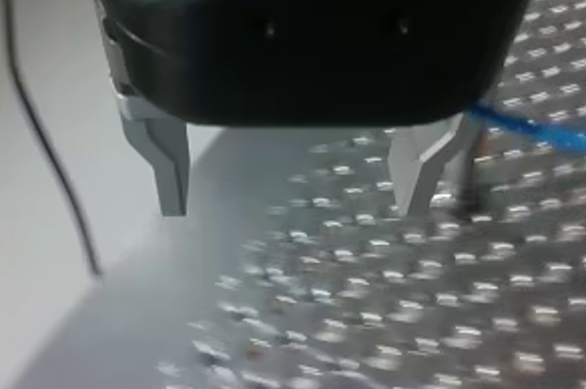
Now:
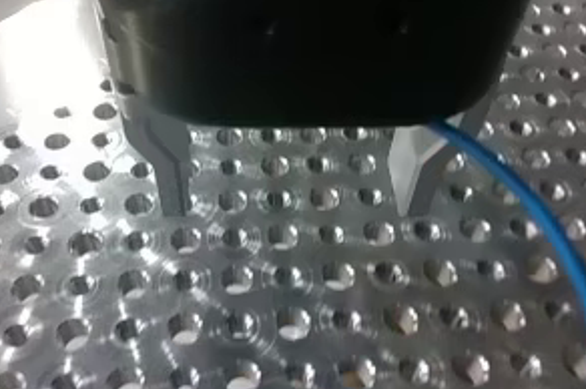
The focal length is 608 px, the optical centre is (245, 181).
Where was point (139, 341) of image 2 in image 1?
out of view
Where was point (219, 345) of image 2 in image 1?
out of view
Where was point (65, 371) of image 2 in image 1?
out of view
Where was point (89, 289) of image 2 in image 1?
out of view
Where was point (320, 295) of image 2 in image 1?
out of view
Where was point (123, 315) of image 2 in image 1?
out of view
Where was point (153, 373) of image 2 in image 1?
out of view
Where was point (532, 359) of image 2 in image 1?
out of view
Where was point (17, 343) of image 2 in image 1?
out of view
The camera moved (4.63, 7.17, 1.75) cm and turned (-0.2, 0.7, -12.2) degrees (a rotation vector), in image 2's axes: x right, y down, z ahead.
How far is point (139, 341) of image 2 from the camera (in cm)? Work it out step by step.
Match in image 1: out of view, so can't triangulate
Estimated depth ≈ 15.7 cm
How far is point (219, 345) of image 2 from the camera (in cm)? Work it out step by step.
Match in image 1: out of view, so can't triangulate
Estimated depth ≈ 15.6 cm
